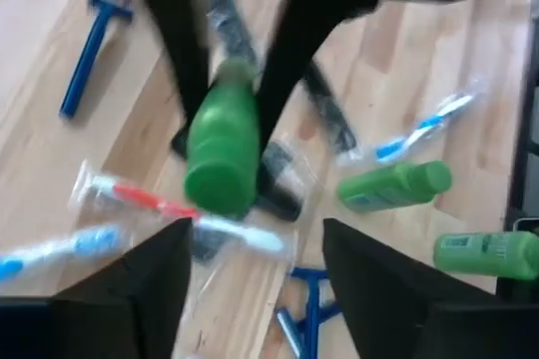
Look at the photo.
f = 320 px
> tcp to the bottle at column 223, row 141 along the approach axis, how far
7 mm
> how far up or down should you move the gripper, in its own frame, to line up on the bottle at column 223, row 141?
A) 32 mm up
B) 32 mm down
A)
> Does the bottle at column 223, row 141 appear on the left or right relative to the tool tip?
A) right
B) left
B)
